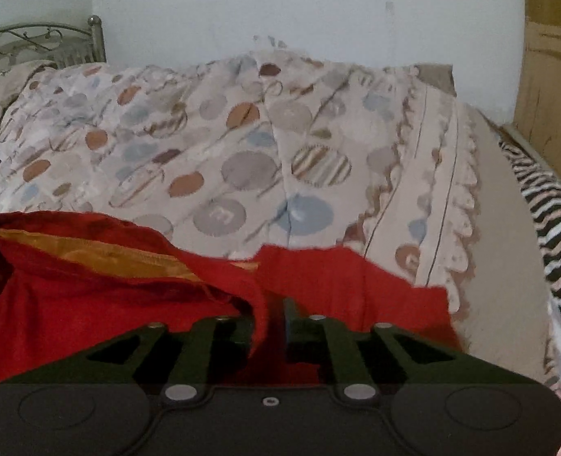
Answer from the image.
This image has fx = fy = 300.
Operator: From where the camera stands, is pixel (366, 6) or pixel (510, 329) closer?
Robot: Pixel (510, 329).
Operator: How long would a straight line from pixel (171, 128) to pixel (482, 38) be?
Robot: 1.242 m.
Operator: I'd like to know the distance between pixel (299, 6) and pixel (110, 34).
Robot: 1.210 m.
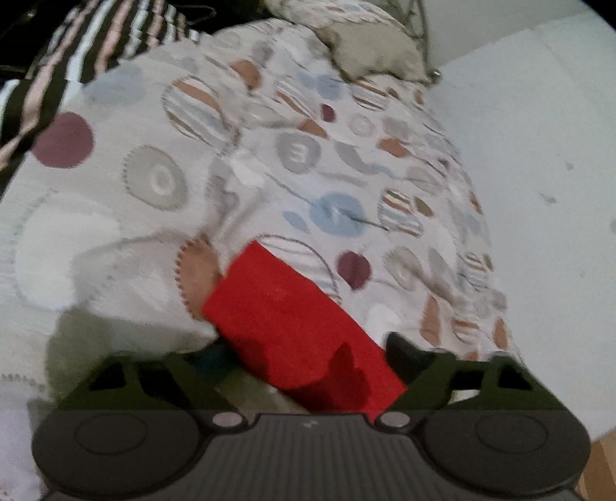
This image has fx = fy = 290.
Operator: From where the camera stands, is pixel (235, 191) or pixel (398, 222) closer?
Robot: Pixel (235, 191).
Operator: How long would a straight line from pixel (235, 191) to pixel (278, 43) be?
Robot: 0.328 m.
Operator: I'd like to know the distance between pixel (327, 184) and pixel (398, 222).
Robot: 0.091 m.
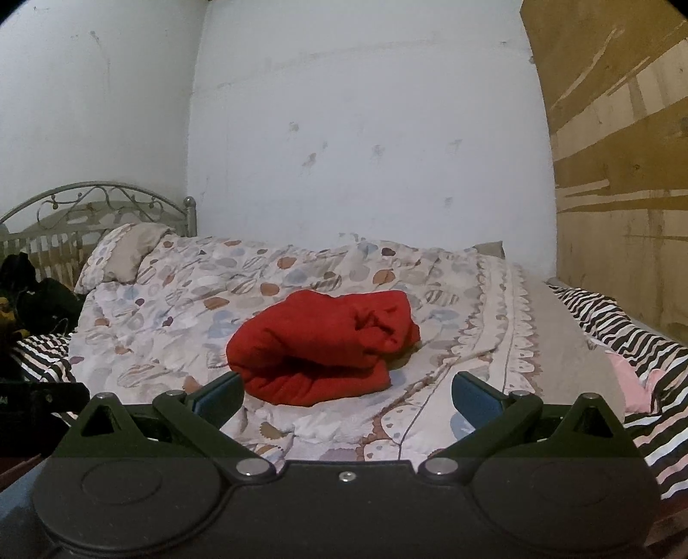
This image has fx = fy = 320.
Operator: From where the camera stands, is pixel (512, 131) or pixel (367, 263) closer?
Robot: Pixel (367, 263).
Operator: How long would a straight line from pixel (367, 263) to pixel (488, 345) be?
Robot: 0.509 m.
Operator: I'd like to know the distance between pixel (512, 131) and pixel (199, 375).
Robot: 1.797 m.
